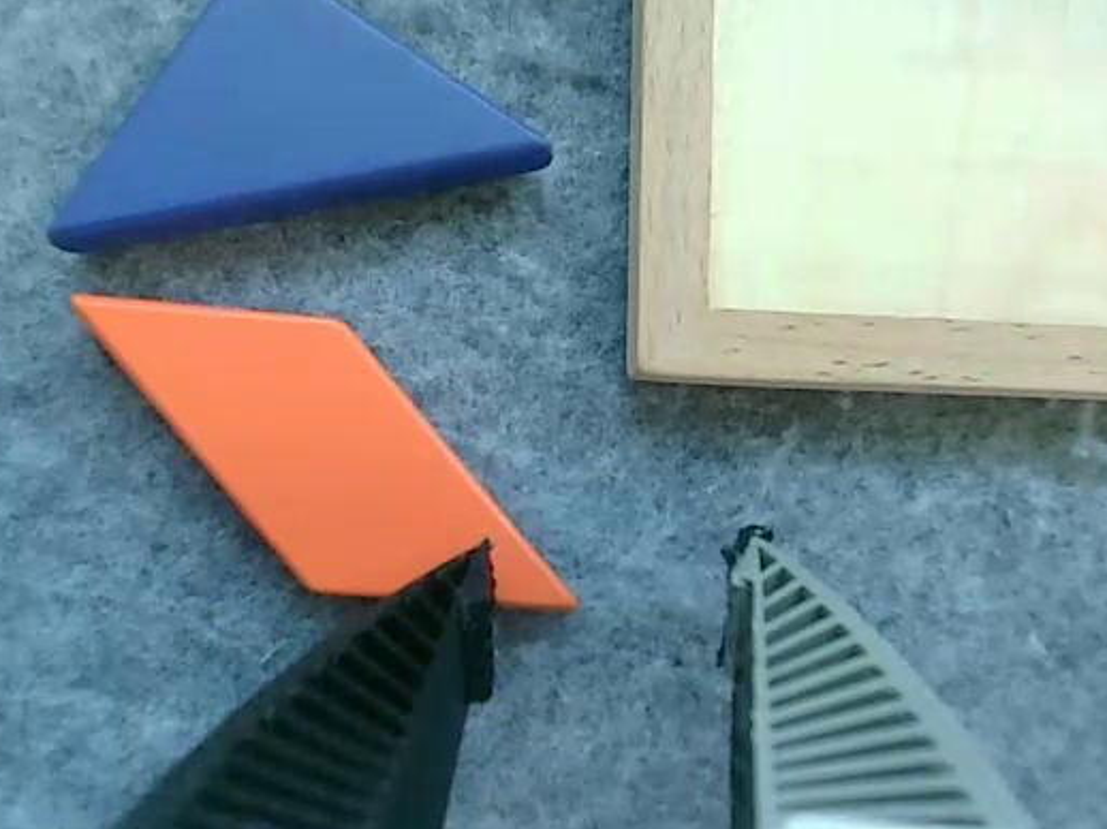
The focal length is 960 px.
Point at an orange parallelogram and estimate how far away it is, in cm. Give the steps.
Position in the image: (317, 436)
Endpoints: (246, 518), (401, 388)
Size in pixels = √((401 - 246)² + (518 - 388)²) = 202 px
Physical size ≈ 2.5 cm
Depth = focal length · physical size / size in pixels = 960 · 2.5 / 202 = 11.9 cm
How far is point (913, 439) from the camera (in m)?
0.14
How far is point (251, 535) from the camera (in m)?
0.13
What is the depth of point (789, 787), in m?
0.08
